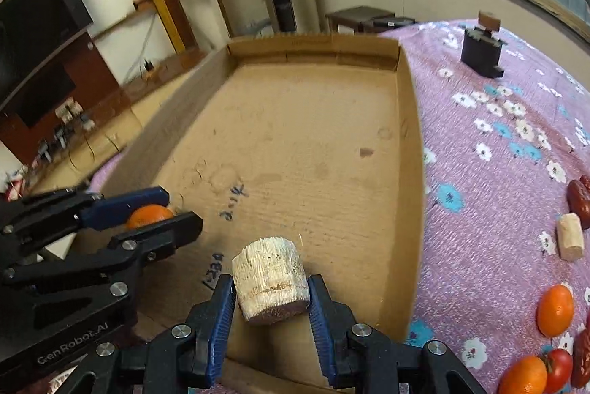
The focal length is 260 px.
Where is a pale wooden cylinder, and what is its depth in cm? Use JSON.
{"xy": [267, 271], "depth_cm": 10.4}
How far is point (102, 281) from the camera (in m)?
0.09
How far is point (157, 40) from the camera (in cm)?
147.2
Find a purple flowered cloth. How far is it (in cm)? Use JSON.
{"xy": [464, 307], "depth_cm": 11.5}
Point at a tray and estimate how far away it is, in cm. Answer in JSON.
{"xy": [296, 138], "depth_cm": 19.8}
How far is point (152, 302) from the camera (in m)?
0.15
